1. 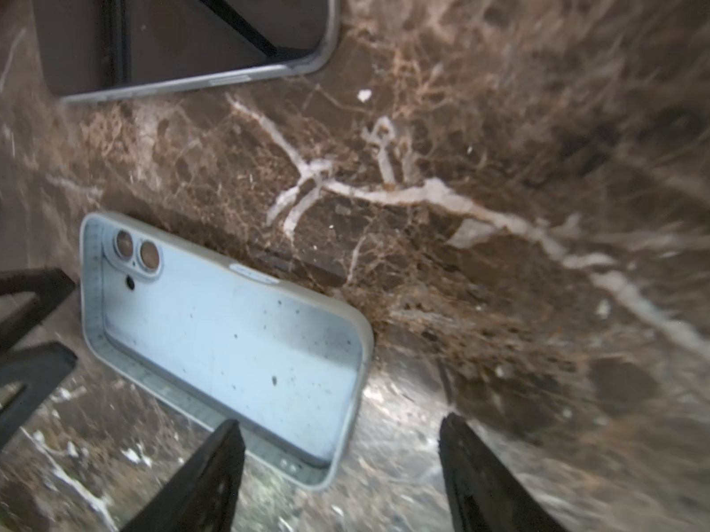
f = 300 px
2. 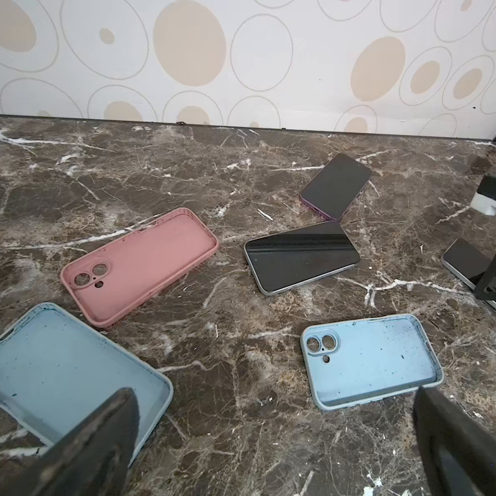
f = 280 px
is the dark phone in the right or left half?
Right
